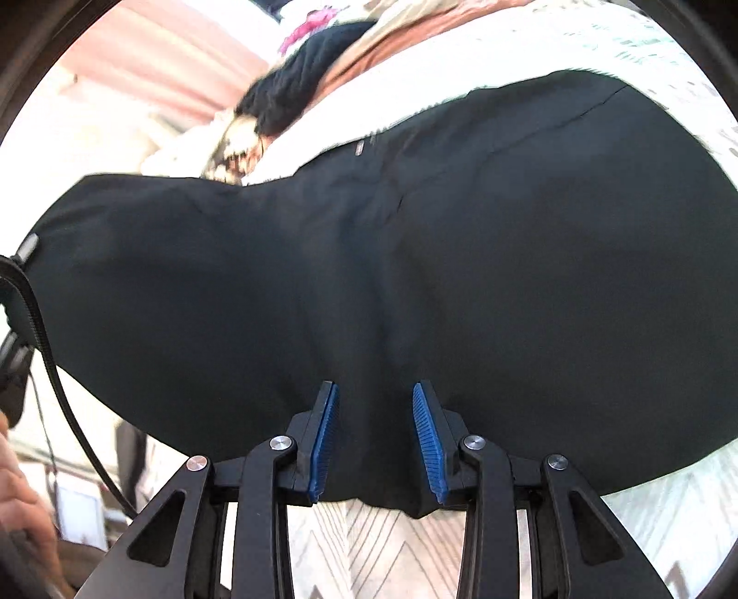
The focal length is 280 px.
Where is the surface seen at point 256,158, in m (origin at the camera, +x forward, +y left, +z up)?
(0.720, 0.359, 0.489)

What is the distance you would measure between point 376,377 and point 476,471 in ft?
0.354

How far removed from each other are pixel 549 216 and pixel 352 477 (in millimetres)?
199

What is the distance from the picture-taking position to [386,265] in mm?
201

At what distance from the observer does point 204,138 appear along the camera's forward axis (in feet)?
3.440

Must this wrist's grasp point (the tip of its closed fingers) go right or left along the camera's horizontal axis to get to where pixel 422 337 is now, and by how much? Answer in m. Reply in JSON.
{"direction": "right", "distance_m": 0.028}

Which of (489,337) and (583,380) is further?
(489,337)

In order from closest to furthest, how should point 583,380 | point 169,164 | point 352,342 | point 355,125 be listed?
point 583,380
point 352,342
point 355,125
point 169,164

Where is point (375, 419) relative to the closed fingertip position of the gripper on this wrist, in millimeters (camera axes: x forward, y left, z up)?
(33, 0, -24)

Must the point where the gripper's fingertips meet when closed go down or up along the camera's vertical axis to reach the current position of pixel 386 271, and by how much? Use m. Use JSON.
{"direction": "up", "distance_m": 0.069}

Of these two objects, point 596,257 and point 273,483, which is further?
point 596,257

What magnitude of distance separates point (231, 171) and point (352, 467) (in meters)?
0.942

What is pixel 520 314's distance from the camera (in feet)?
0.452

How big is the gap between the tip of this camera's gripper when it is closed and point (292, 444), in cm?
6.0

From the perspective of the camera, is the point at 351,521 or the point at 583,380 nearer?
the point at 583,380

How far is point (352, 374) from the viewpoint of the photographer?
175 millimetres

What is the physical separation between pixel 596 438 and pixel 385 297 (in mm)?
152

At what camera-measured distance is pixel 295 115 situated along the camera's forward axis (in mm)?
624

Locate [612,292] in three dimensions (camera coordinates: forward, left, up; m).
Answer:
(0.105, -0.120, 0.012)

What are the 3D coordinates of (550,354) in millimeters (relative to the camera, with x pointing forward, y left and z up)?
(121, -88, -18)

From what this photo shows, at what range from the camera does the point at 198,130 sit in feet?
3.474

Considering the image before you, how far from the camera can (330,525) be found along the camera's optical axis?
156 mm

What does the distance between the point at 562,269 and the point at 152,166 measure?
1557 millimetres

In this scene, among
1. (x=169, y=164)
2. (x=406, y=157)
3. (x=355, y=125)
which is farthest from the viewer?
(x=169, y=164)

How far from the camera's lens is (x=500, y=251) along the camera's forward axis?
0.155 metres

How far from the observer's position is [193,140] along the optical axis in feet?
3.354

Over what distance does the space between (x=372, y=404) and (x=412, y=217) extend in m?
0.138
